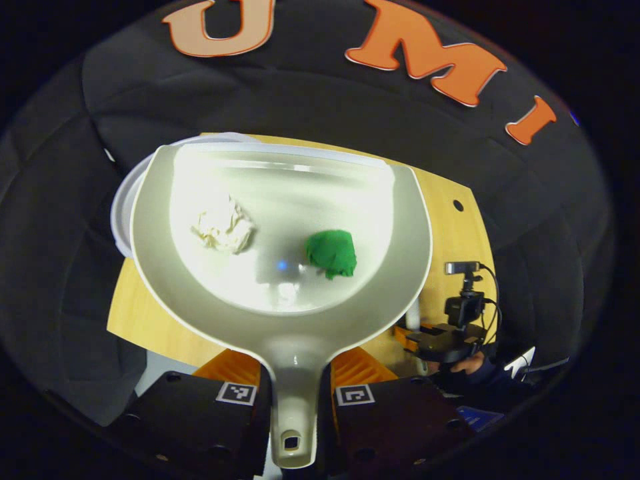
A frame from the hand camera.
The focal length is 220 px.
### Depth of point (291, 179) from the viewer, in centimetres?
15.3 centimetres

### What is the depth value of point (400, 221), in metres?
0.165 metres

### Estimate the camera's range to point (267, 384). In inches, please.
3.0 inches

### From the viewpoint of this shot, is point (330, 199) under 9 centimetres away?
no

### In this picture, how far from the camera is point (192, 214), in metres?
0.137 metres

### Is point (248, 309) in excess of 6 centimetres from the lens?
yes

